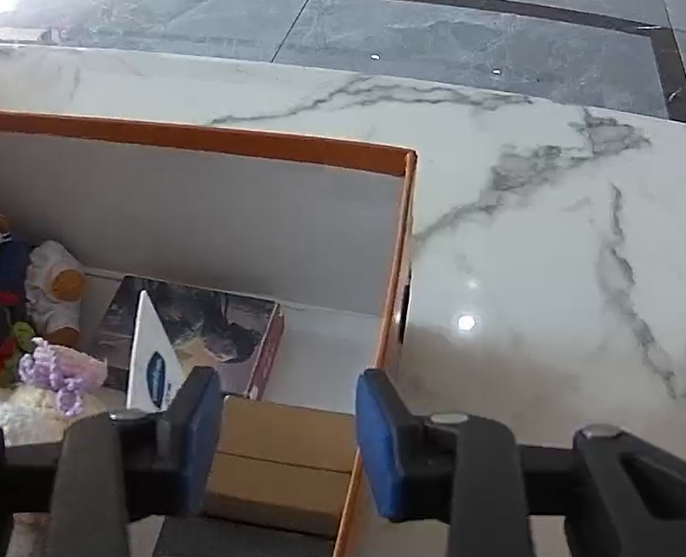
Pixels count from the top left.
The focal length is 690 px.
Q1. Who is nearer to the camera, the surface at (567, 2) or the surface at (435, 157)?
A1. The surface at (435, 157).

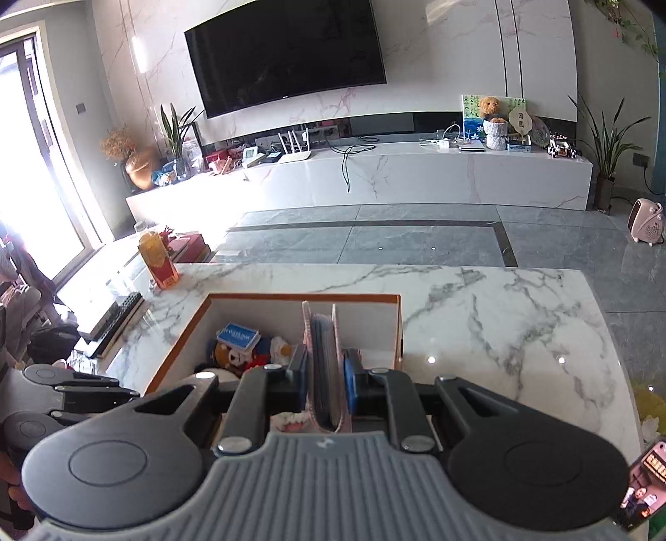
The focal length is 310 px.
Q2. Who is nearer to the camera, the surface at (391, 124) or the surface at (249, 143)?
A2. The surface at (391, 124).

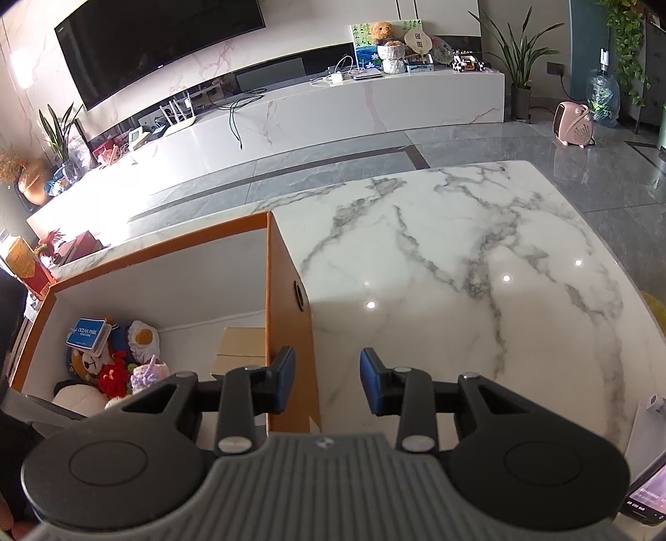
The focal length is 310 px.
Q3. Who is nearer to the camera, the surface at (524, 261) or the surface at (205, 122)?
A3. The surface at (524, 261).

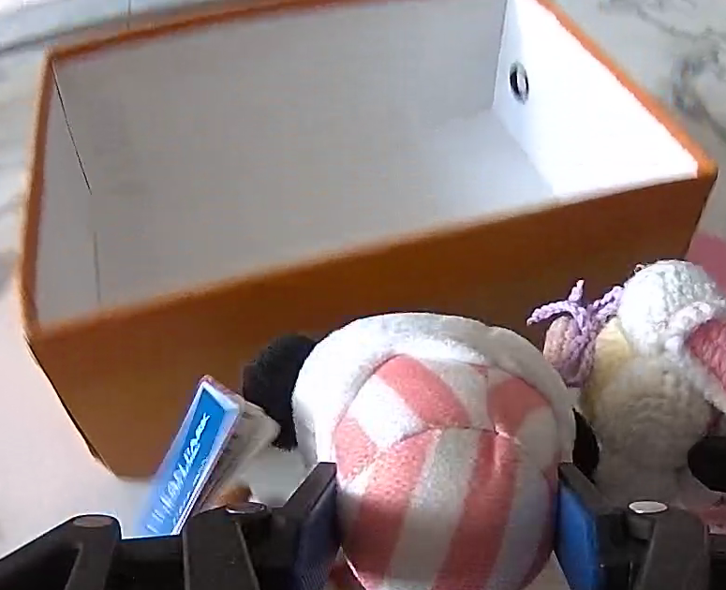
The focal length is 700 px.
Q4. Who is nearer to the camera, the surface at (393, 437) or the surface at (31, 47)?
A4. The surface at (393, 437).

